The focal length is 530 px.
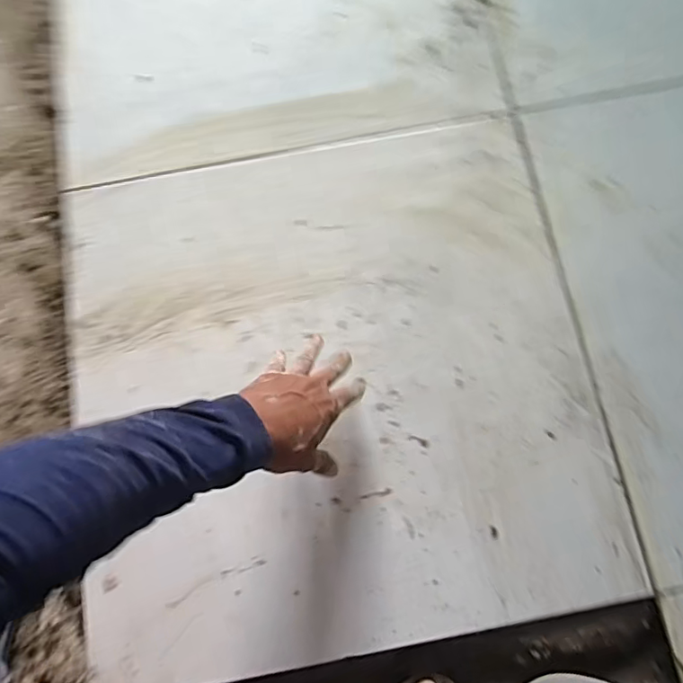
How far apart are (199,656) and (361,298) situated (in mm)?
428

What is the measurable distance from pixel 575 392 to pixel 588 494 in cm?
11.4

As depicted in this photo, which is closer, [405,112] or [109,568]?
[109,568]

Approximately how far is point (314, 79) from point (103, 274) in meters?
0.375

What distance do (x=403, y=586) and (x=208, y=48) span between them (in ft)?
2.398

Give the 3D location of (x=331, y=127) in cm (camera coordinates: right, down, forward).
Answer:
(-1.2, -28.9, 70.7)

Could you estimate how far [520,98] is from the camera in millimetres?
703

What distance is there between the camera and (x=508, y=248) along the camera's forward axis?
647mm

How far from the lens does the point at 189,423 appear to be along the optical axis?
0.366m

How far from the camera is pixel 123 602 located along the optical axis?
594 millimetres

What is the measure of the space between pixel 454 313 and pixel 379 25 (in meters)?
0.423

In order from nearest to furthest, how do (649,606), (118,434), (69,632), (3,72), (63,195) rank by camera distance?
1. (118,434)
2. (649,606)
3. (69,632)
4. (63,195)
5. (3,72)

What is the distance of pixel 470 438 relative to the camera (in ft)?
1.985

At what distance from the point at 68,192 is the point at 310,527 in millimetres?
519

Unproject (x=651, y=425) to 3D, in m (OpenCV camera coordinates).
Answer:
(0.358, 0.096, 0.591)

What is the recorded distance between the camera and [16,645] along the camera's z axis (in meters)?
0.629

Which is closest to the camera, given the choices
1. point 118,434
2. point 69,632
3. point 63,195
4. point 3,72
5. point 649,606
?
point 118,434

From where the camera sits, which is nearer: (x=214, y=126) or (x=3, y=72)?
(x=214, y=126)

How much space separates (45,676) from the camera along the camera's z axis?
0.621 metres

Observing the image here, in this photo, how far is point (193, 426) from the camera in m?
0.366

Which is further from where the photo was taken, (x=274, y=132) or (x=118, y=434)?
(x=274, y=132)

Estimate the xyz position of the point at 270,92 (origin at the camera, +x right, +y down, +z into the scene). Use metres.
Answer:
(-0.093, -0.338, 0.716)

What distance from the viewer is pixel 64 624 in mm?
633
